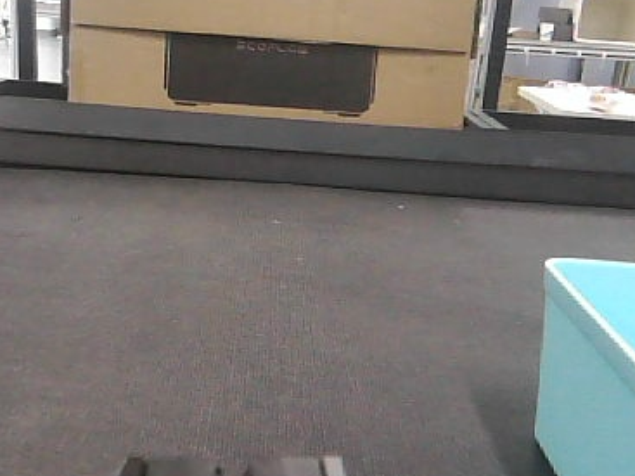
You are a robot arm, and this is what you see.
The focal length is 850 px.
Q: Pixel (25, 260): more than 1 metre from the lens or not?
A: no
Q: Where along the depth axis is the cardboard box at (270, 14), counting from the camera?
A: 0.979 metres
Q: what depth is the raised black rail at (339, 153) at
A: 1.005 metres
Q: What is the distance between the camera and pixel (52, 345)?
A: 0.536 metres
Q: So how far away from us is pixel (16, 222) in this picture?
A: 0.783 metres
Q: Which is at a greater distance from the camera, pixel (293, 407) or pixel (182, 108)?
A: pixel (182, 108)
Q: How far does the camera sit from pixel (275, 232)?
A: 0.824 metres
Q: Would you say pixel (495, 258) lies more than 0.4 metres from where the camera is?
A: yes
